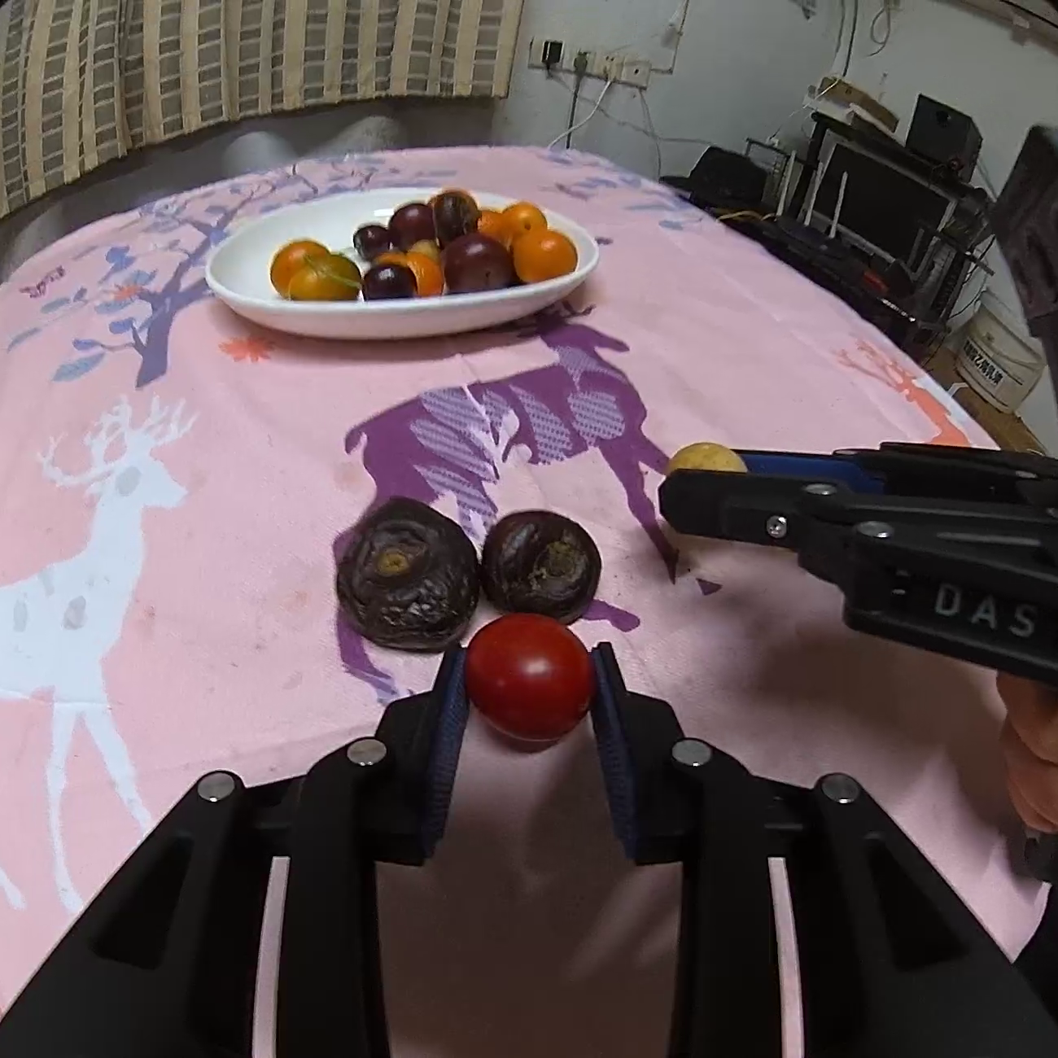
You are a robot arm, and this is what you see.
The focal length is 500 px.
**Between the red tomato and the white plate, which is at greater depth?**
the white plate

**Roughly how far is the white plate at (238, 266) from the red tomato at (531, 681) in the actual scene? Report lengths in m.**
roughly 0.319 m

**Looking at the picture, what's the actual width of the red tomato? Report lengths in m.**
roughly 0.030 m

